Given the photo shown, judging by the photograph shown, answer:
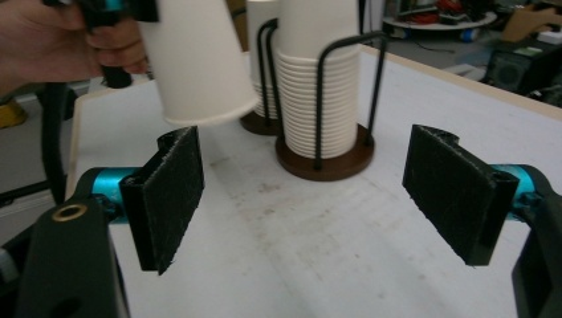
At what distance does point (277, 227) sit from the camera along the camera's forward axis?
0.241 m

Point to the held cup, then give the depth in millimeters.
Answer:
[194, 60], 183 millimeters

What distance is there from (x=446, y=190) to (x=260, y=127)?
27.7cm

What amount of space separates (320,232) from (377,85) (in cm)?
14.1

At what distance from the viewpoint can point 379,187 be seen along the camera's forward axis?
0.876 ft

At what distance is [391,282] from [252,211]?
12.4 cm

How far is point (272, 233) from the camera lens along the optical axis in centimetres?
23.6

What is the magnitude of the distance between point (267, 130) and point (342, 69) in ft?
0.440

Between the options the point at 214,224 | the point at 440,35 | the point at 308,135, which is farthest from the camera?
the point at 440,35

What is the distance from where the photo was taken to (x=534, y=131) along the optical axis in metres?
0.313

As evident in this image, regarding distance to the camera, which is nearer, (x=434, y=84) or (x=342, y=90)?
(x=342, y=90)

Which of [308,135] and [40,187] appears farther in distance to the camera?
[40,187]

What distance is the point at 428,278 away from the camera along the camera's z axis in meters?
0.194

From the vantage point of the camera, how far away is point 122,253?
234mm

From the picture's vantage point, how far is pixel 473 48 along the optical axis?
236.4cm

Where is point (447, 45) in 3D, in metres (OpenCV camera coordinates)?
(1.436, -0.973, 2.465)

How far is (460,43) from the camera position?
249.2 cm

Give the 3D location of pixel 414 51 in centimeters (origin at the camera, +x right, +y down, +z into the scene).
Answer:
(113.8, -91.8, 244.3)
